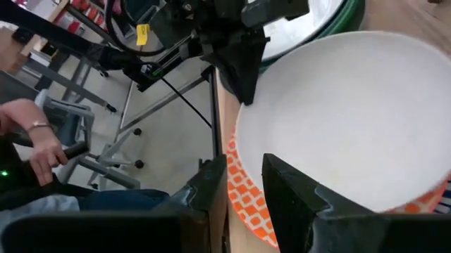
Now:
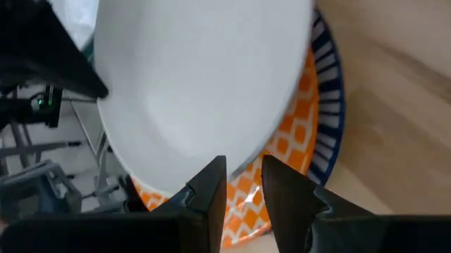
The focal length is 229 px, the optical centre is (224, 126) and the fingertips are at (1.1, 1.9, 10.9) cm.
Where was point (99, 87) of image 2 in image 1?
[249, 97]
